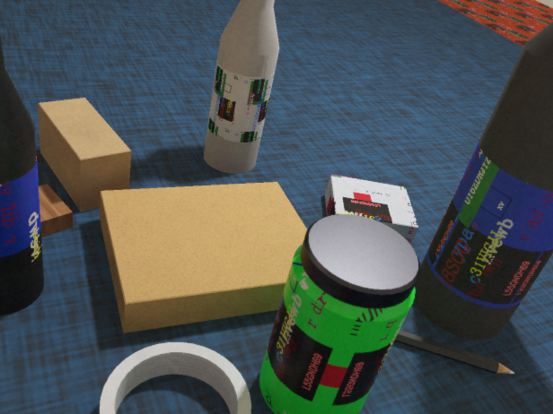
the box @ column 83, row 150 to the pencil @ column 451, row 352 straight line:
35.4 centimeters.
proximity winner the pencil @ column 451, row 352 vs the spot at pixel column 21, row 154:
The spot at pixel column 21, row 154.
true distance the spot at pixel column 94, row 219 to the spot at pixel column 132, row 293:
13.3 centimeters.
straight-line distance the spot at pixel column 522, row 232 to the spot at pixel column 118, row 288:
30.1 centimeters.
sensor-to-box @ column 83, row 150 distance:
48.5 centimeters.
